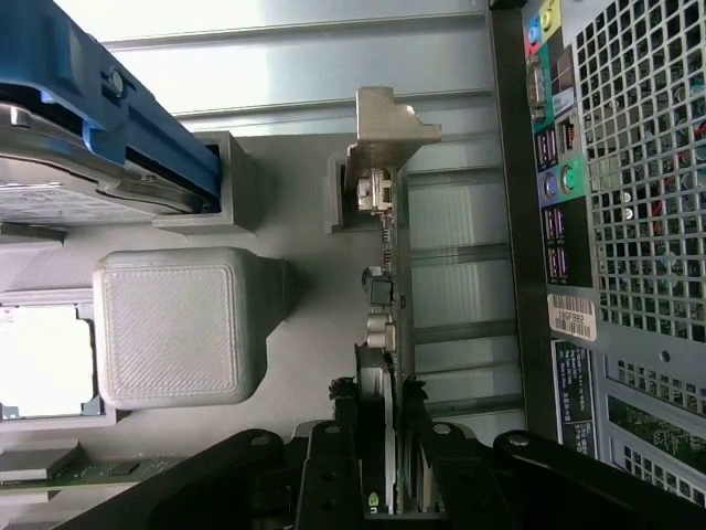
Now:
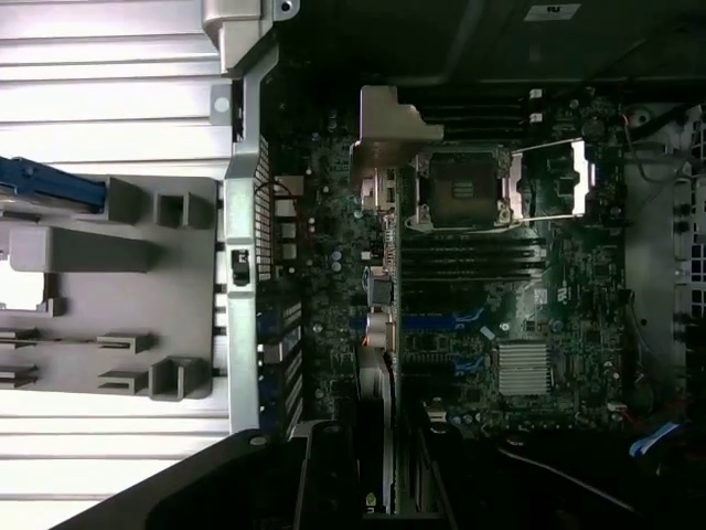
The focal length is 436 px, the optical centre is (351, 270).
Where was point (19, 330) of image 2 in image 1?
[49, 458]
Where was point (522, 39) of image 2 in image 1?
out of view
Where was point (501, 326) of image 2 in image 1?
out of view
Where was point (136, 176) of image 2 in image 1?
[250, 140]
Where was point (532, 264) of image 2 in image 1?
out of view
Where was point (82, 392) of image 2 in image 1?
out of view
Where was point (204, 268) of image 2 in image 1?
hidden
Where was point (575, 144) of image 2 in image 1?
out of view
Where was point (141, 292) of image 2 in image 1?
[279, 357]
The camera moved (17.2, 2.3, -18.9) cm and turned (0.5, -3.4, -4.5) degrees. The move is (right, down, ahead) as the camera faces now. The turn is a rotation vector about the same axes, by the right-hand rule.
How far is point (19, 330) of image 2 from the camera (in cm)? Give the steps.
Same point in image 1: (49, 458)
Lens distortion: small
Without the rotation = (49, 458) rotated by (-0.5, 3.4, 4.5) degrees = (72, 433)
Disparity in y = 433 - 330 = 103 px
Pixels from centre = 433 - 270 = 163 px
Depth = (focal length * move down - pixels from centre * move ahead) / disparity = (436 * 2.3 - 163 * (-18.9)) / 103 = (1002.8 - (-3080.7)) / 103 = 4083.5 / 103 = 39.6 cm
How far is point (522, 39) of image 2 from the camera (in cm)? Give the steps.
Same point in image 1: out of view, so can't triangulate
Depth ≈ 30.7 cm
